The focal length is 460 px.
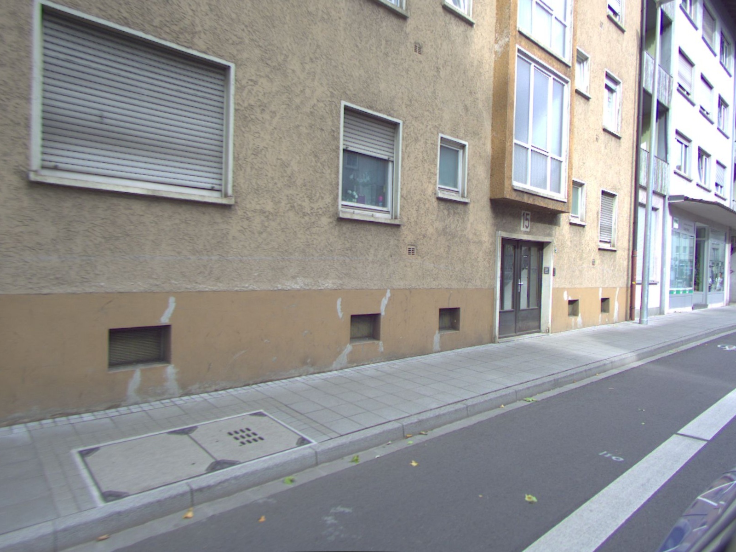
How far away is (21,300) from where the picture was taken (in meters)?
3.70

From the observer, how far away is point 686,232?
58.0 feet

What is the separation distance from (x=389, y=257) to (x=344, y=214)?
1041 millimetres

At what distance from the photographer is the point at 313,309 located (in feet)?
18.9

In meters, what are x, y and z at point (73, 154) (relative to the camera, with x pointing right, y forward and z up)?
(-2.66, 3.98, 1.06)

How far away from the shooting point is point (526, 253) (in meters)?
10.6

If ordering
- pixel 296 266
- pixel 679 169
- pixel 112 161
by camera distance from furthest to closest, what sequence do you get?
1. pixel 679 169
2. pixel 296 266
3. pixel 112 161

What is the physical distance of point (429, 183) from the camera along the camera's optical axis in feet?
23.8

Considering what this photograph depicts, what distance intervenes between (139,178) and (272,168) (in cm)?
149

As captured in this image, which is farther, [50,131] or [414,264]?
[414,264]

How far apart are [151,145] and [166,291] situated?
1418mm

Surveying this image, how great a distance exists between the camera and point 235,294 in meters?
5.03

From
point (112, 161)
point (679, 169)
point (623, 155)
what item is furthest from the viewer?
point (679, 169)

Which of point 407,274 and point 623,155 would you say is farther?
point 623,155

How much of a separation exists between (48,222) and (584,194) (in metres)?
11.1

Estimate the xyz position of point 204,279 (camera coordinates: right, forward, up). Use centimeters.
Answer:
(-175, 477, -4)

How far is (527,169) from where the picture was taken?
889 cm

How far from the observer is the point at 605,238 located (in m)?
12.4

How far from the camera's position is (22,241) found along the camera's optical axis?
3.68 m

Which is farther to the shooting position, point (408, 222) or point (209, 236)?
point (408, 222)

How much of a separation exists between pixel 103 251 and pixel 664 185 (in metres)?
16.4

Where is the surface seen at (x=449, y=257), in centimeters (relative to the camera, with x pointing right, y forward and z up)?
(134, 765, 29)

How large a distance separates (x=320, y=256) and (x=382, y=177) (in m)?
1.92
